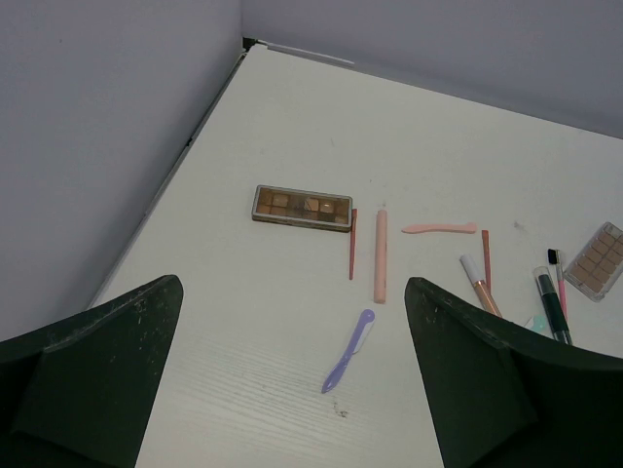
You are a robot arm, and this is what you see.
Q: For the next grasp on the lilac applicator, shift left or shift right?
A: right
Q: What distance along the pointing axis separates the jaws from the lilac applicator, in cm?
A: 8.8
